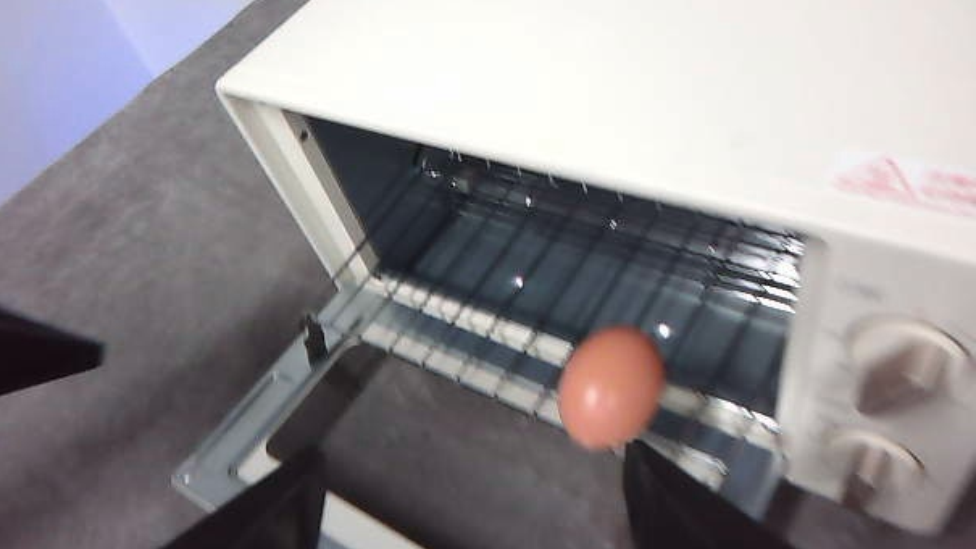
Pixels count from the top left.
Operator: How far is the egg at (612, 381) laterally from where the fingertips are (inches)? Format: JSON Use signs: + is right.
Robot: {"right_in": 2.5}
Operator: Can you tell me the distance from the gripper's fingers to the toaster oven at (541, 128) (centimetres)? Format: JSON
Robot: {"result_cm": 18.4}
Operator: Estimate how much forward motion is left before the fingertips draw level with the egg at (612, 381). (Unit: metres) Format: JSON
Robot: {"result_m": 0.194}
